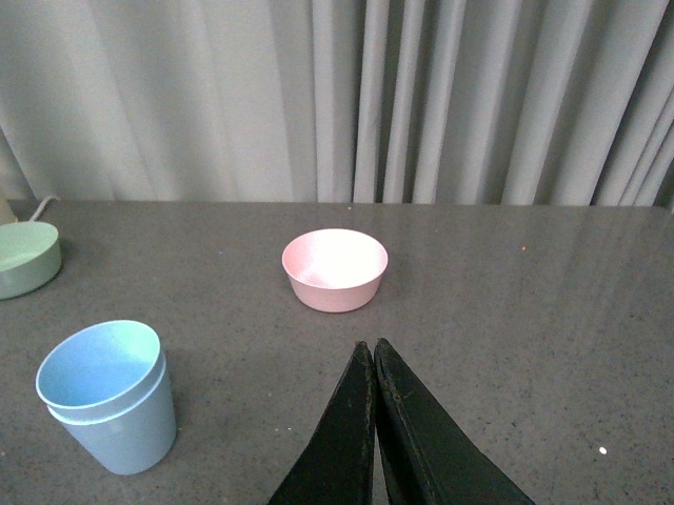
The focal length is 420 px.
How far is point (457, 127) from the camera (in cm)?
63.0
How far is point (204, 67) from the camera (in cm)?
59.7
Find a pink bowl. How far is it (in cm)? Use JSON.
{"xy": [333, 265], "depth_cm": 52.8}
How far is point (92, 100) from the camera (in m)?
0.623
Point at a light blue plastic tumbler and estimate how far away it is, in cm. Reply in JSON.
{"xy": [101, 381], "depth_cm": 31.9}
